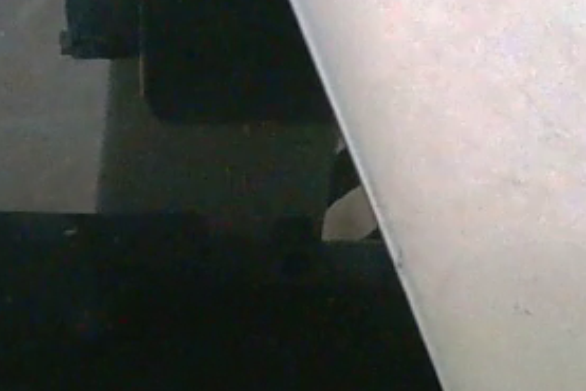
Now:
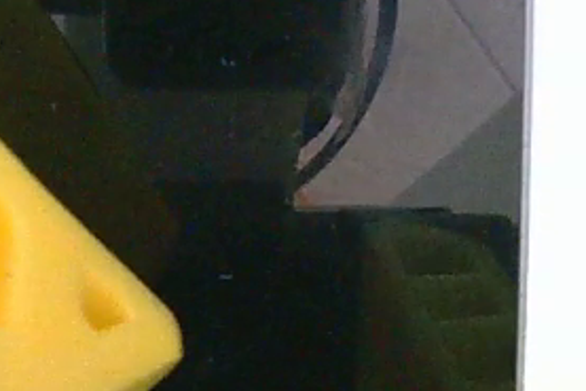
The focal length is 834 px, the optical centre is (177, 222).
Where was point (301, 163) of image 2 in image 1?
moved
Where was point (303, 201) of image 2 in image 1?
moved
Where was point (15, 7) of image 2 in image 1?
moved
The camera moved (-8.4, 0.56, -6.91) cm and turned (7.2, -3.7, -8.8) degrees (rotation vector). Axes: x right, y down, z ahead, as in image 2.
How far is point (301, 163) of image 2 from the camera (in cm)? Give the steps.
Same point in image 1: it moved, so can't triangulate
Depth ~ 7.5 cm
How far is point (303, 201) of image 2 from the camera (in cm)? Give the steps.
Same point in image 1: it moved, so can't triangulate
Depth ~ 7.6 cm
